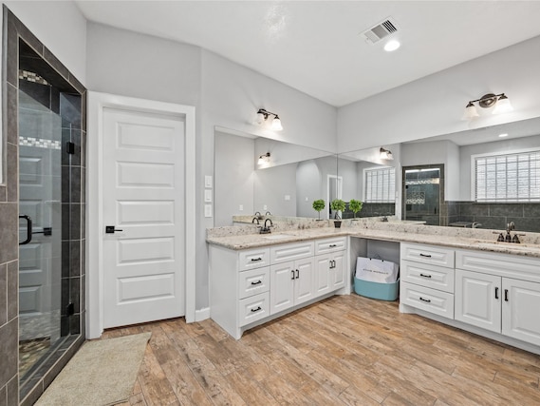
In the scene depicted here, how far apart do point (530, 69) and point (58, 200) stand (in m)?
4.62

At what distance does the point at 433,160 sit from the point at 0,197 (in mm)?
3890

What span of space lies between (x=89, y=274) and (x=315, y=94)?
142 inches

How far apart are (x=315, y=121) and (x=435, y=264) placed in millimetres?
2606

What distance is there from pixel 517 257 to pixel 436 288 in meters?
0.75

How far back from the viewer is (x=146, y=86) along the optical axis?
8.20 feet

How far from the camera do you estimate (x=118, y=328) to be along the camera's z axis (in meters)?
2.45

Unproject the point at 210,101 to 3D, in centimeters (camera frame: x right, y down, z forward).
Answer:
(-65, -112, 274)

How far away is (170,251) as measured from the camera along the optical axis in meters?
2.63

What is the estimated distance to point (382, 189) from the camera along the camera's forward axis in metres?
3.55

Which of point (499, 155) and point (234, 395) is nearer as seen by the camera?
point (234, 395)

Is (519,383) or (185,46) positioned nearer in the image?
(519,383)

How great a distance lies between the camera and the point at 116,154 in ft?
8.03

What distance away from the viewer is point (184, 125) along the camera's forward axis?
2.68 m

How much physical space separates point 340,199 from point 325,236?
110 cm

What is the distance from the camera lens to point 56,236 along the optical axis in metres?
2.21

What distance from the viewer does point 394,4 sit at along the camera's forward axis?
6.63 ft

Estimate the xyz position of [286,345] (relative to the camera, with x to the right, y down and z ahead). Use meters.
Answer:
(0.15, 1.26, 2.15)

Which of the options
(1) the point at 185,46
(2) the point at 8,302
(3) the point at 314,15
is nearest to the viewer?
(2) the point at 8,302

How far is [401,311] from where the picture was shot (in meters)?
2.74

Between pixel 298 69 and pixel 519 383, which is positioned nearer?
pixel 519 383

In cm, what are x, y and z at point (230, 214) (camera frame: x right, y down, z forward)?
(-46, 13, 288)

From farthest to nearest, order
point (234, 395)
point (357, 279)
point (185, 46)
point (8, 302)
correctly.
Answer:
point (357, 279)
point (185, 46)
point (234, 395)
point (8, 302)
